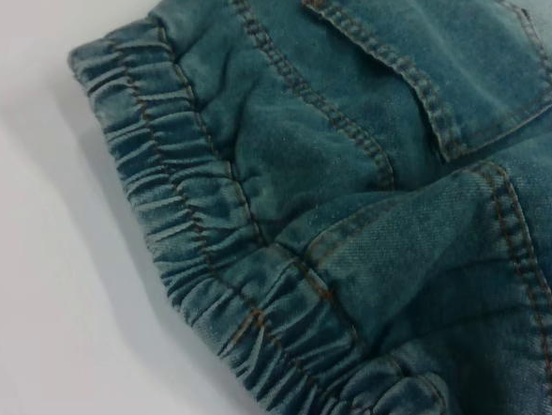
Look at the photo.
The distance from the camera to point 126,211 is 9 inches.
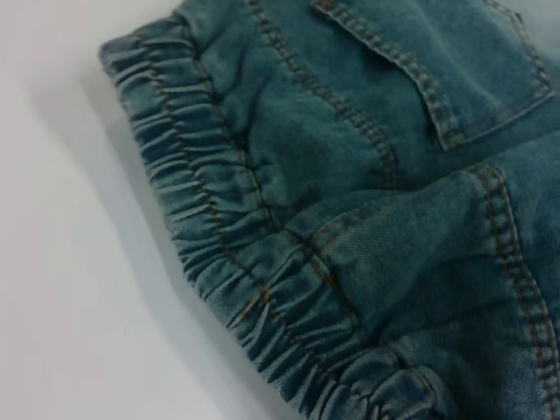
The distance from the camera to point 340,94 is 10 inches.
